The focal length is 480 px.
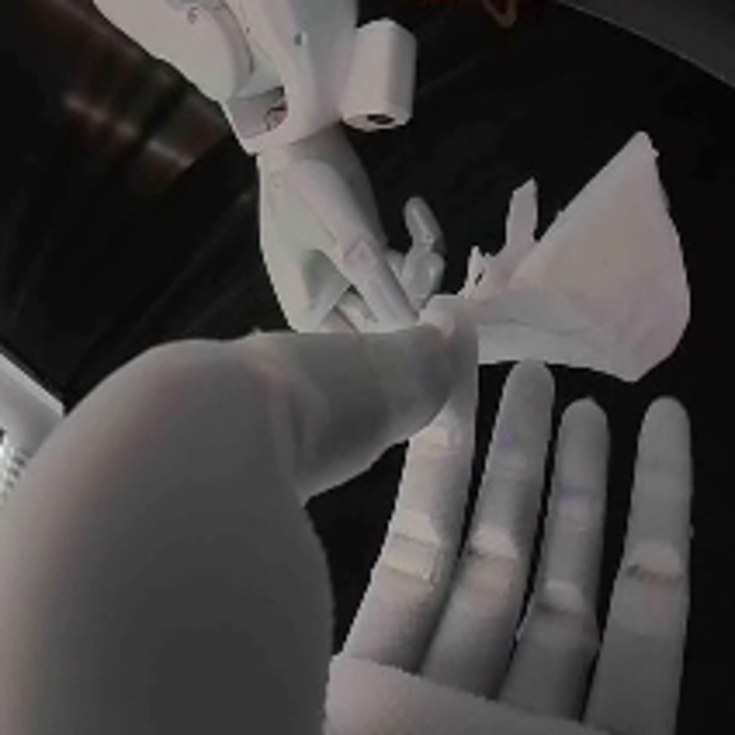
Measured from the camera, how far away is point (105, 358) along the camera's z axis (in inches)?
54.83

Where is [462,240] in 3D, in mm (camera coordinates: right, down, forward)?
(165, -176, 809)

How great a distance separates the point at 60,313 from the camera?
1.312m

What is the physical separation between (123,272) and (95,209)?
17.8cm

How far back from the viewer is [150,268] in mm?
1293

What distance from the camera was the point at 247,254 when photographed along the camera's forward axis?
117.7 centimetres

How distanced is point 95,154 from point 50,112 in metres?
0.152

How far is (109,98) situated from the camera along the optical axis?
3.334 feet

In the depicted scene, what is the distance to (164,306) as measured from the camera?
1.315 metres

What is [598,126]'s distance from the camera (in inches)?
29.20

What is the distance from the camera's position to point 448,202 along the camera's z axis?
86.5 cm

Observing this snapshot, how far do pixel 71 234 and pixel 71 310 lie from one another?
0.229m

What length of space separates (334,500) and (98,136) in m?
0.977

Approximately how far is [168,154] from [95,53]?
283mm

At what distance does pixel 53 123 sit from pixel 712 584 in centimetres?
148.1

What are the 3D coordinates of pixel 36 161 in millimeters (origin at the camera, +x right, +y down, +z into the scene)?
(-865, -476, 1042)

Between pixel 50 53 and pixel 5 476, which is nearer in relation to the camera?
pixel 50 53

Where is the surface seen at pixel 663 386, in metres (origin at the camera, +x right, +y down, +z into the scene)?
(0.366, 0.009, 0.528)

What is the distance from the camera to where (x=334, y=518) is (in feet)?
2.299
